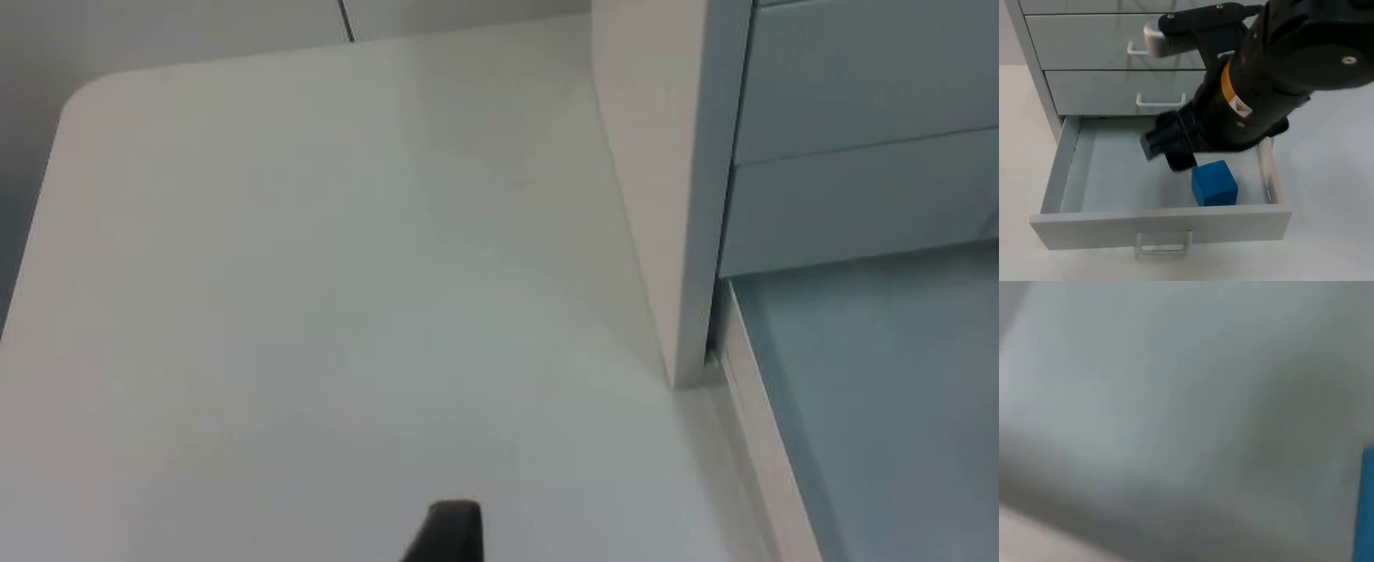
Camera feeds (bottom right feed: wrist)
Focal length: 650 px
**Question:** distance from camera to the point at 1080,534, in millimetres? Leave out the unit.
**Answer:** 270

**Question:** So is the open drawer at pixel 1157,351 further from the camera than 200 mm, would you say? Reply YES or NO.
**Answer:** YES.

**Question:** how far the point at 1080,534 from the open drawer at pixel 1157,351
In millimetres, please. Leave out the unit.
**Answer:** 83

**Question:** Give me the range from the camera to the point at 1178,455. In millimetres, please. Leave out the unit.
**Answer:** 275

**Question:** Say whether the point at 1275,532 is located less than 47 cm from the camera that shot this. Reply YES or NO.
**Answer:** YES.

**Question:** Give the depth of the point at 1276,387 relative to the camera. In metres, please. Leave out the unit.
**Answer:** 0.278

